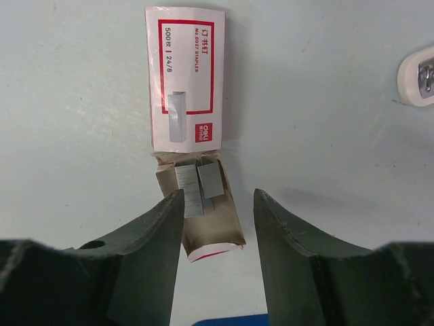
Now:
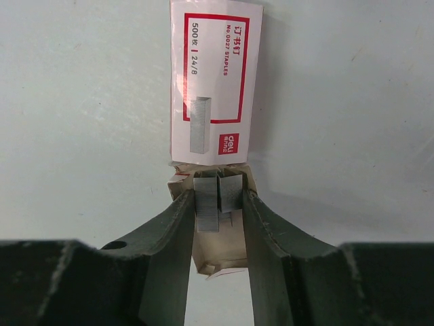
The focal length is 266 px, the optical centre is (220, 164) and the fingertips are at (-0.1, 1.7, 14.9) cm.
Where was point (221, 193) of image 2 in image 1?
[202, 180]
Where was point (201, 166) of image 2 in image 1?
[181, 154]
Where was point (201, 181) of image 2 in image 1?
[182, 169]
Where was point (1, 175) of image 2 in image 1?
out of view
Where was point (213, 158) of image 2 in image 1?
[190, 146]
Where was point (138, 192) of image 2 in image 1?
[121, 181]
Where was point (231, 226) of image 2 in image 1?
[213, 210]
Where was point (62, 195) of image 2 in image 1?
[47, 188]
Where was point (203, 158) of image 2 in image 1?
[182, 146]
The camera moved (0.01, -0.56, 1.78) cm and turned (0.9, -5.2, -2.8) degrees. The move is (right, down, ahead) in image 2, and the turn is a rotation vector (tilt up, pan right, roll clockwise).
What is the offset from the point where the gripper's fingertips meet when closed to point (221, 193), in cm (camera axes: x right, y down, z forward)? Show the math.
Same point in image 1: (202, 180)
Lens distortion: small
Without the rotation = (202, 180) rotated by (-0.9, 5.2, 2.8) degrees = (225, 184)
Parallax in y = 184 - 193 = -9 px, too small to triangulate
Estimated depth ≈ 13.7 cm
Right of the camera = (x - centre x) × depth / focal length = (221 - 220) × 13.7 / 266 = 0.1 cm
Down from the camera = (y - centre y) × depth / focal length = (193 - 164) × 13.7 / 266 = 1.5 cm
Offset = (right, down, depth) - fingertips = (0.1, 1.5, 13.7) - (-0.1, 1.7, 14.9) = (0.2, -0.2, -1.2) cm
Would the fingertips close on that exact spot? maybe
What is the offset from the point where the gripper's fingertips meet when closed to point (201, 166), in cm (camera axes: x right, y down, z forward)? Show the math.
Same point in image 1: (181, 154)
Lens distortion: small
Without the rotation = (181, 154) rotated by (-0.9, 5.2, 2.8) degrees = (206, 157)
Parallax in y = 157 - 166 = -9 px, too small to triangulate
Estimated depth ≈ 13.5 cm
Right of the camera = (x - centre x) × depth / focal length = (201 - 220) × 13.5 / 266 = -1.0 cm
Down from the camera = (y - centre y) × depth / focal length = (166 - 164) × 13.5 / 266 = 0.1 cm
Offset = (right, down, depth) - fingertips = (-1.0, 0.1, 13.5) - (-0.1, 1.7, 14.9) = (-0.9, -1.6, -1.4) cm
Would the fingertips close on that exact spot? no
